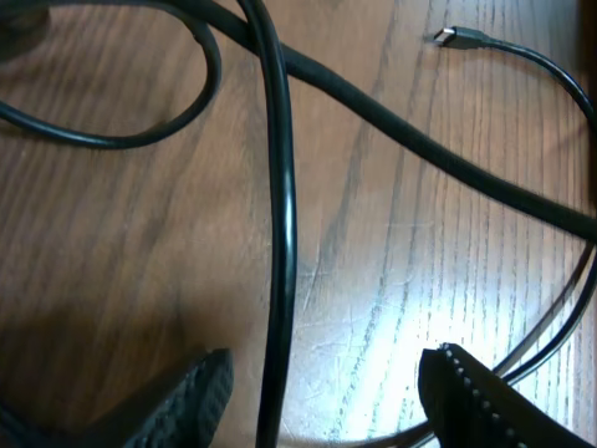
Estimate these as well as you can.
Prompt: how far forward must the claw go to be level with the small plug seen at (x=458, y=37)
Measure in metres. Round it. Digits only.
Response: 0.16

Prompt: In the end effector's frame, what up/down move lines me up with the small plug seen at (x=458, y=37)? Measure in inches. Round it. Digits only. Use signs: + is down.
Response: -3

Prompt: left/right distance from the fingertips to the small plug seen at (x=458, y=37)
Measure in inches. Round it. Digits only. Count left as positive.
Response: -3

